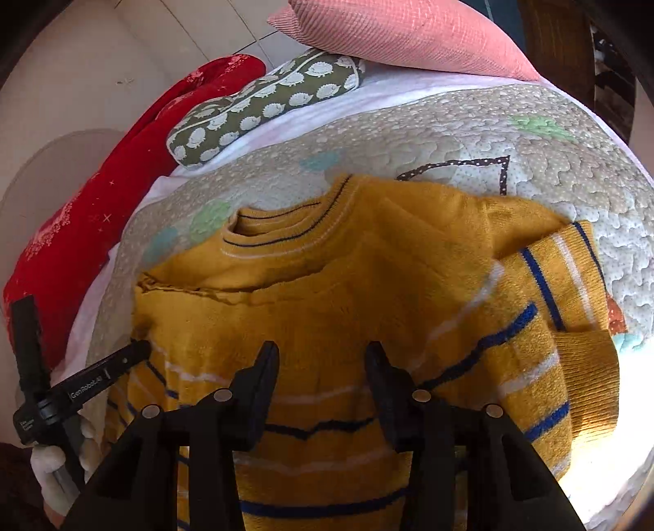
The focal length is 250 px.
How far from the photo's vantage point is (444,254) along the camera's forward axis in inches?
4.64

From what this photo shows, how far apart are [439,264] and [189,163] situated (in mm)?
500

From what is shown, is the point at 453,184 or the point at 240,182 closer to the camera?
the point at 453,184

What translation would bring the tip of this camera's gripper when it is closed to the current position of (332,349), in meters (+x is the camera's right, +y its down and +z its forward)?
(0.004, -0.001, -0.002)

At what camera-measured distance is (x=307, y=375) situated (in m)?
0.124

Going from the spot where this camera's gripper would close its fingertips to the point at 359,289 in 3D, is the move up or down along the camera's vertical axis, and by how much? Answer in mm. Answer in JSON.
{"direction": "up", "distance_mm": 32}

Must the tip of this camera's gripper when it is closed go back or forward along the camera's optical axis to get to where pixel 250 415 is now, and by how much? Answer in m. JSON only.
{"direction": "back", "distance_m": 0.060}

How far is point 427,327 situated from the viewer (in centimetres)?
11.3

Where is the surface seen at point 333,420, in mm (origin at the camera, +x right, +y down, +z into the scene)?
(5, 68, 109)

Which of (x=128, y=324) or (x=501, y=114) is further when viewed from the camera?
(x=128, y=324)

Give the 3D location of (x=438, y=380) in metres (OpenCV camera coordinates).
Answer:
(0.054, 0.046, 0.101)

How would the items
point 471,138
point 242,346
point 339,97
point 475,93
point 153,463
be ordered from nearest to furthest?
point 153,463, point 242,346, point 471,138, point 475,93, point 339,97

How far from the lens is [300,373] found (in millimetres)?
126

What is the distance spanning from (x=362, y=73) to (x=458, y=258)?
1.454 feet

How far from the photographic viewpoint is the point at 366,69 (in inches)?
15.87

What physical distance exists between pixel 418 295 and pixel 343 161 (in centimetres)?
16.7

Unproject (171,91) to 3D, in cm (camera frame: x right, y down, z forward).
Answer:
(-67.9, -85.2, 72.5)

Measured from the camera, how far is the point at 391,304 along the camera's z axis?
127mm

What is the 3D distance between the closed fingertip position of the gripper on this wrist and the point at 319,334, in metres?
0.010

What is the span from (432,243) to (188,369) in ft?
0.577

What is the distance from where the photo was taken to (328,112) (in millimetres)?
326

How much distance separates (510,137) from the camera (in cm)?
15.2

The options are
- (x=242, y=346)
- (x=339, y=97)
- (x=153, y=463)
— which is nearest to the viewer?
(x=153, y=463)

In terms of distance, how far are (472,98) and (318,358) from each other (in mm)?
349

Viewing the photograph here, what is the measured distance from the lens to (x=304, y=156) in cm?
26.6

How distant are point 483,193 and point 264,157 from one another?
0.277 meters
